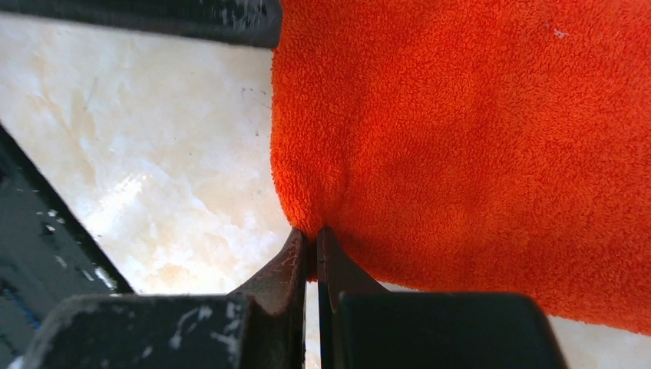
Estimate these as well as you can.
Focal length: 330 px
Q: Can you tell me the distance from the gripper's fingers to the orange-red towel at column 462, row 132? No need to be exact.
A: 7 cm from the fingertips.
